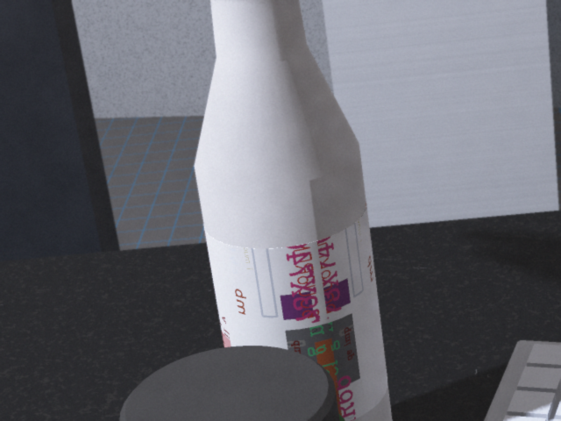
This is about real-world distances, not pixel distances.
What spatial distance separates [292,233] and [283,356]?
0.053 meters

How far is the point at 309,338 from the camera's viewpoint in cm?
52.3

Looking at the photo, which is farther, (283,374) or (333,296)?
(333,296)

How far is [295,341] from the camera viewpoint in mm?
523

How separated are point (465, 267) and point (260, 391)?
30.0 centimetres

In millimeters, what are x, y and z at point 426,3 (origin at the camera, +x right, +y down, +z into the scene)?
(169, -239, 1692)

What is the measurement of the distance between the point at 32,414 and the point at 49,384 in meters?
0.026

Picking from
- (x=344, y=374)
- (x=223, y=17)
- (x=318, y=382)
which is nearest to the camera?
(x=318, y=382)

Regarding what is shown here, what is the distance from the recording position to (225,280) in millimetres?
526

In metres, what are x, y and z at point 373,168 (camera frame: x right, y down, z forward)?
(0.114, -0.051, 1.779)

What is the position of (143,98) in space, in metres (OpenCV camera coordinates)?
(-0.298, -0.243, 3.176)

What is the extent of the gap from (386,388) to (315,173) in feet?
0.333

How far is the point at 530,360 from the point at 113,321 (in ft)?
0.736

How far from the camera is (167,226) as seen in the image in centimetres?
262.3

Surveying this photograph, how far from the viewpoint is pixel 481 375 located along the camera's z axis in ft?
2.086

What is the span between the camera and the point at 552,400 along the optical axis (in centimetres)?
57.8

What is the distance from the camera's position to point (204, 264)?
0.778 m

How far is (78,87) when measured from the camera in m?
1.777

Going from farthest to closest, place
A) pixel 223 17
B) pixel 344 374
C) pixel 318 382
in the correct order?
pixel 344 374
pixel 223 17
pixel 318 382

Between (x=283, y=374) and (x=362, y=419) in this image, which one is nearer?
(x=283, y=374)

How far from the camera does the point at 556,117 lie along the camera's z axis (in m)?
2.861
